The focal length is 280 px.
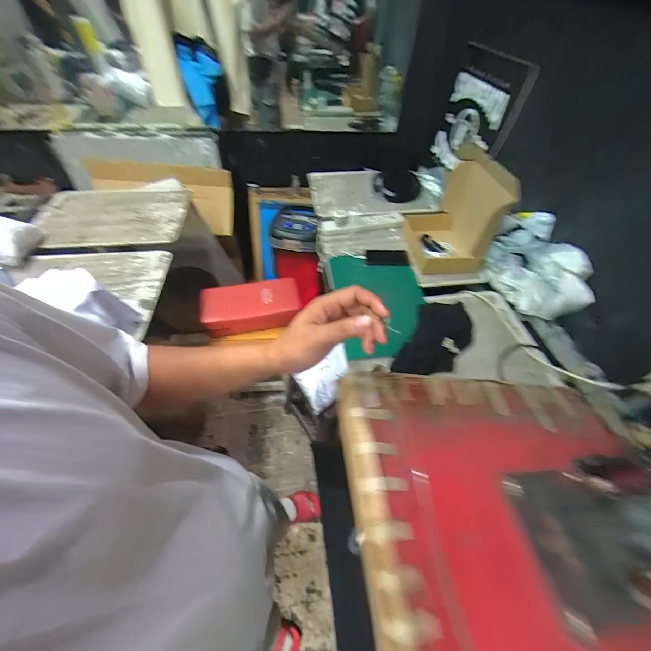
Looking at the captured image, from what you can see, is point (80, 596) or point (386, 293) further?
point (386, 293)

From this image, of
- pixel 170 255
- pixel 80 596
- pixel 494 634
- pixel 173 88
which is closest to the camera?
pixel 80 596

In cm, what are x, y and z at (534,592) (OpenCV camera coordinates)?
(19.6, 25.1, 26.4)

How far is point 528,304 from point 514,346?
13.7cm

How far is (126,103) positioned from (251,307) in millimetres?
1829

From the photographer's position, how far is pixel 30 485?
160 millimetres

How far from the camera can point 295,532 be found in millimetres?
1156

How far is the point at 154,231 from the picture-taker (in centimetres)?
106.4

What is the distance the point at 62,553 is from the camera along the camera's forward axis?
0.16 m

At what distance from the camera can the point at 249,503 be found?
388 millimetres

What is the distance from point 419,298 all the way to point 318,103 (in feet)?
5.63

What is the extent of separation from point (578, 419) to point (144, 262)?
1.21m

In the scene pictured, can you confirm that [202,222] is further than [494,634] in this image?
Yes

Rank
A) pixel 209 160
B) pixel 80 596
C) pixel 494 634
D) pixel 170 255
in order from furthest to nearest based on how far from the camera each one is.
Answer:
1. pixel 209 160
2. pixel 170 255
3. pixel 494 634
4. pixel 80 596

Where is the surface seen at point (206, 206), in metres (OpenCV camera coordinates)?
(-0.658, -0.660, 1.555)

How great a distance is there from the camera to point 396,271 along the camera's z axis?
998 mm

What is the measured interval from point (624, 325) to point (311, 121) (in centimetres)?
215.3

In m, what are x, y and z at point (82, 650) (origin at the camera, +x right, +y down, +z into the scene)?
(-0.135, 0.181, 0.156)

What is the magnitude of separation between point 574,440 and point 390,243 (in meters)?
0.87

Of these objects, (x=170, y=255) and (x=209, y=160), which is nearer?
(x=170, y=255)

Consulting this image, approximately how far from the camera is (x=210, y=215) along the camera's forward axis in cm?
160.6

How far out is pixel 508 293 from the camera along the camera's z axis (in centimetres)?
91.6

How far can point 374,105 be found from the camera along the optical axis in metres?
1.86
